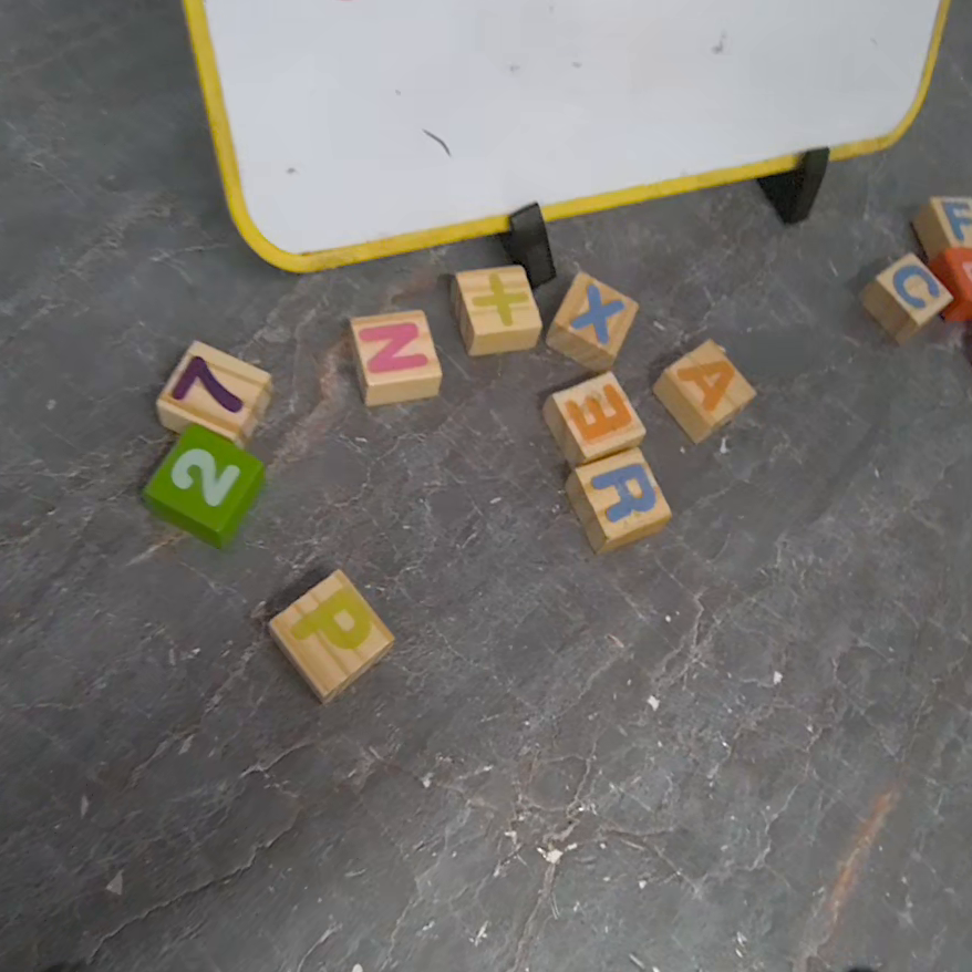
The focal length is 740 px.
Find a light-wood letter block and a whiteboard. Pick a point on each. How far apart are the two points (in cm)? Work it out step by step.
Light-wood letter block: at (394, 345), depth ≈ 28.6 cm
Whiteboard: at (571, 78), depth ≈ 28.6 cm
Difference across the image ≈ 11.8 cm
Depth difference = 28.6 - 28.6 = 0.0 cm
Total distance = √(difference across the image² + depth difference²) = √(11.8² + 0.0²) = 11.8 cm
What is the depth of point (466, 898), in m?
0.240
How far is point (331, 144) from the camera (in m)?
0.259
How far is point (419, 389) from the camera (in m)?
0.289
